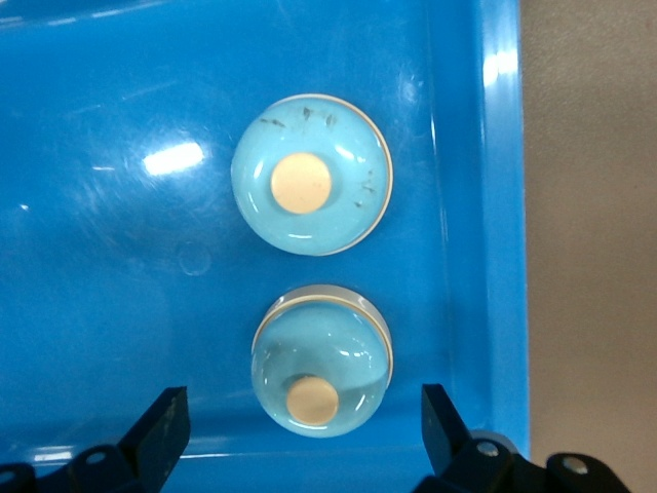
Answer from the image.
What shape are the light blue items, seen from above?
They look round from above.
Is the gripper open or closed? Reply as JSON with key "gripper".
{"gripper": "open"}
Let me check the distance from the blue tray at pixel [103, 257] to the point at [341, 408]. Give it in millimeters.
131 millimetres
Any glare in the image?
Yes, bright reflections on shiny surfaces.
